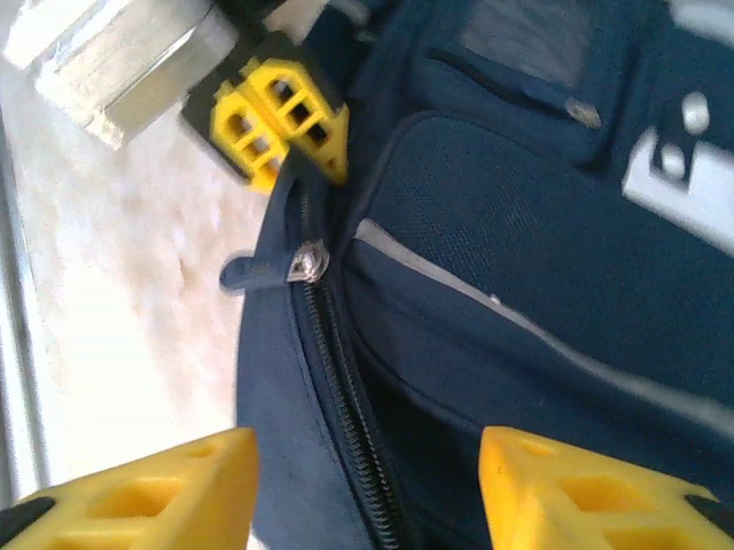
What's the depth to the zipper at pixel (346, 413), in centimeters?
13.0 cm.

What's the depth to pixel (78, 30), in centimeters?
9.8 cm.

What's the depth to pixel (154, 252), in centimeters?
27.3 cm.

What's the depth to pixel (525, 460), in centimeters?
7.5 cm.

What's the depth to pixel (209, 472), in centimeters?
7.1 cm.

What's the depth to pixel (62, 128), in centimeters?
29.4 cm.

